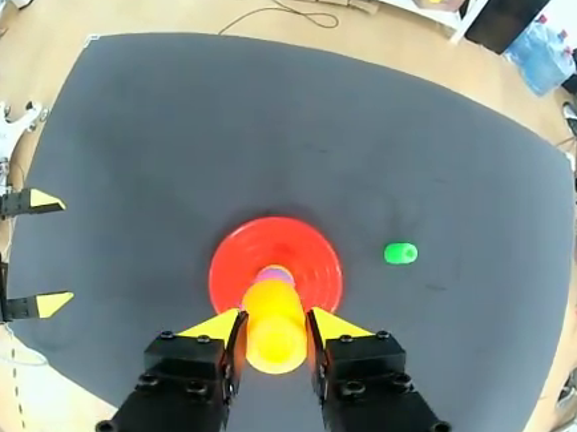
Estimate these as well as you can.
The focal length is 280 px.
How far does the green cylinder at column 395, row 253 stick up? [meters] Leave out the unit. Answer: 0.047
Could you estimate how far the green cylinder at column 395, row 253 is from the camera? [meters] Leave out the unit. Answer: 0.337
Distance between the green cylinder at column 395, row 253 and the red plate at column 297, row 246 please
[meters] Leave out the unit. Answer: 0.126
